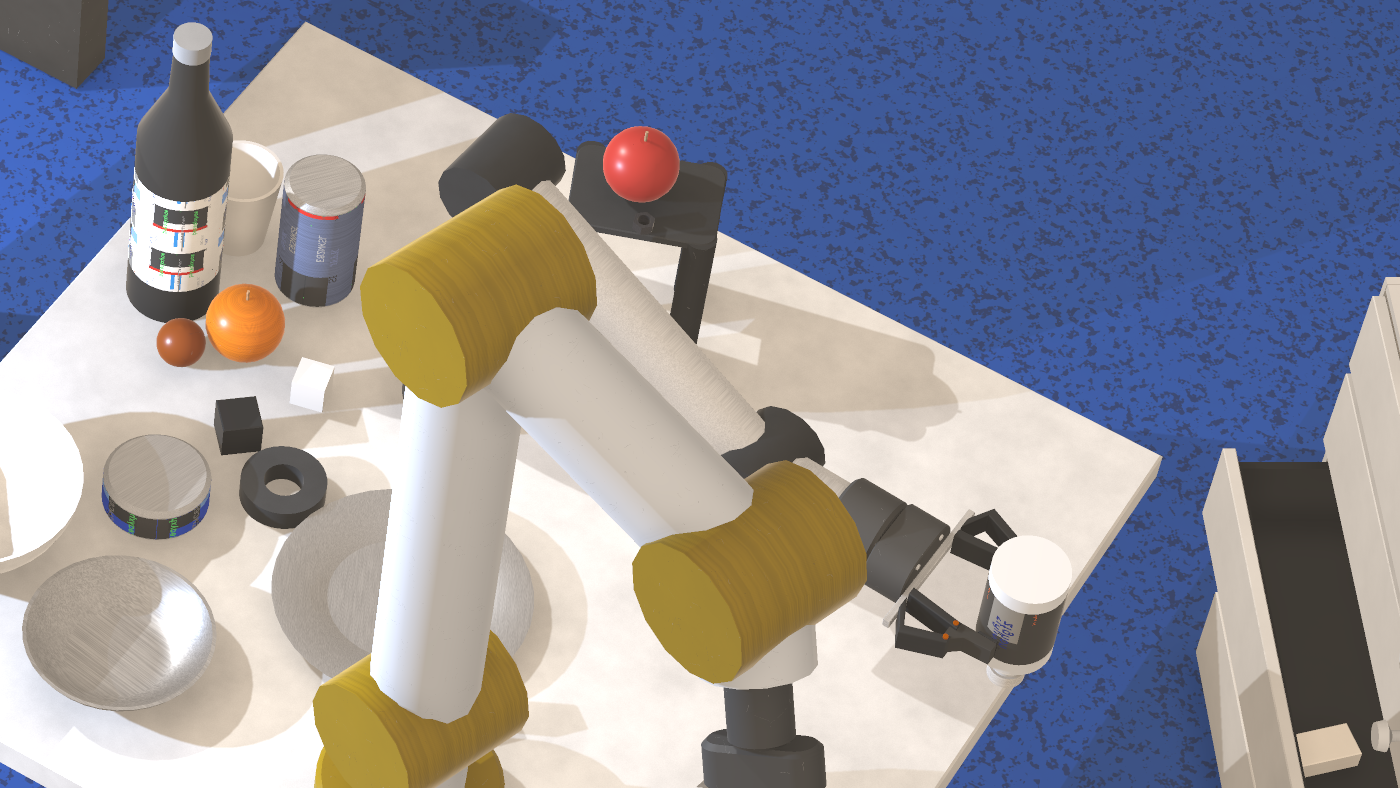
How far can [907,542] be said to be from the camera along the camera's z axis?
415.9 cm

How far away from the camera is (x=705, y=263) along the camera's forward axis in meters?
4.361

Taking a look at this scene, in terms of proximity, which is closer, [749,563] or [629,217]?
[749,563]

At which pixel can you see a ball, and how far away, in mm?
(181, 342), 4358 mm

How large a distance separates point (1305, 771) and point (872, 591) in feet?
2.071

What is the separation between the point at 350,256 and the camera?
441.1cm

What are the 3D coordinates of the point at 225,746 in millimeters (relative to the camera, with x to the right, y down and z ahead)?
(-363, 270, 4155)

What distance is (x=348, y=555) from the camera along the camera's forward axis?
428.2 centimetres

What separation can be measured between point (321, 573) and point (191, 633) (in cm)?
12.3

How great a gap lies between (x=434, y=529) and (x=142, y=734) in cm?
44.1

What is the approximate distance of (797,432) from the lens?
4.205m

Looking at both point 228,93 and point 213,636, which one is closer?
point 213,636

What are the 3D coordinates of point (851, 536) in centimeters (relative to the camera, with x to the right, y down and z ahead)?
(10.3, 9.7, 369.5)

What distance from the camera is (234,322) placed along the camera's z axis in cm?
435.6

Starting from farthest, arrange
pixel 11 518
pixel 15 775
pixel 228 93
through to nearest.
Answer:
pixel 228 93, pixel 15 775, pixel 11 518

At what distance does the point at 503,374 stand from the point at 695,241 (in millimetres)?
709

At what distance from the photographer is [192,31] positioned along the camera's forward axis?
421.3 cm

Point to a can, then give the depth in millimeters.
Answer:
(156, 487), 4262 millimeters

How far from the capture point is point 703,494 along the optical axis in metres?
3.668
